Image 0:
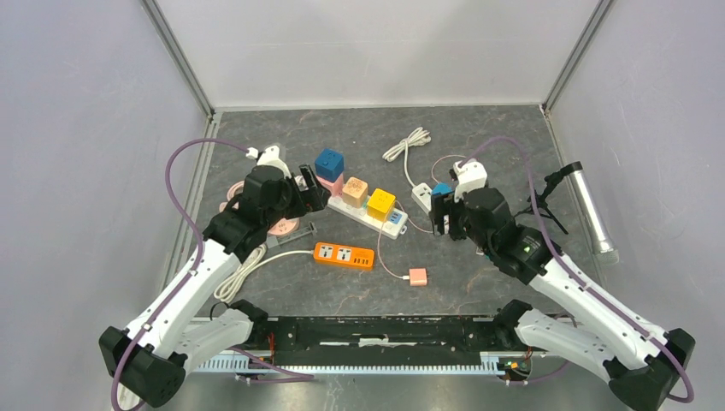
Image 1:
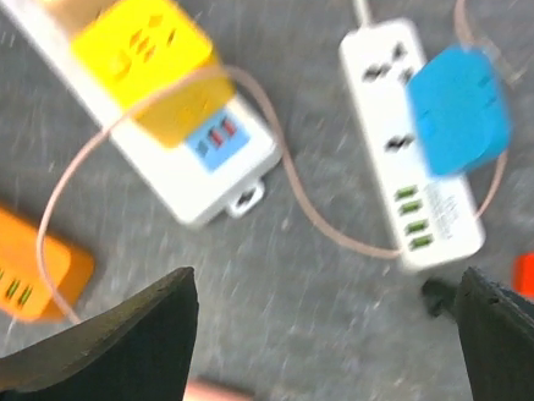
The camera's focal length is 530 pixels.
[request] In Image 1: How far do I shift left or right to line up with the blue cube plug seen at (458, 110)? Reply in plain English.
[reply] Around 0.070 m right.
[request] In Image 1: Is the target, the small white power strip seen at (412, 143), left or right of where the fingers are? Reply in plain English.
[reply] For the small white power strip seen at (412, 143), it's right.
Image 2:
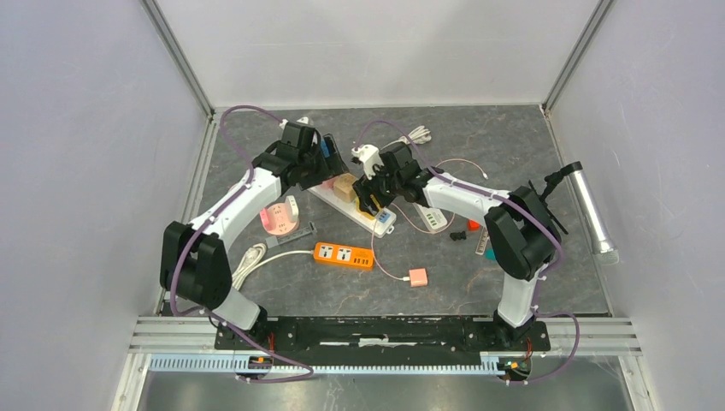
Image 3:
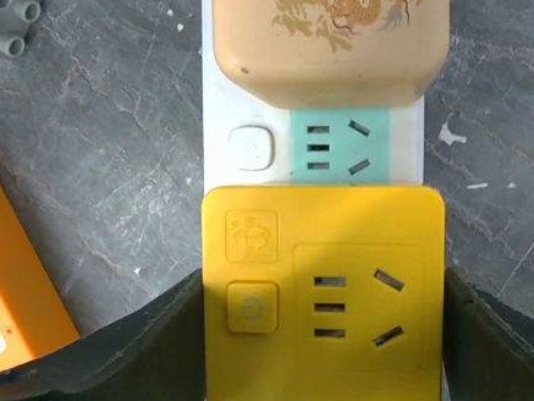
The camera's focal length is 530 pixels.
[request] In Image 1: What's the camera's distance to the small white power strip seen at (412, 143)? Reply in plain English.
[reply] 0.326 m or so.
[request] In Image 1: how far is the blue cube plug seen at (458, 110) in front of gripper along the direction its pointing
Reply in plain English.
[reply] It's 0.146 m.
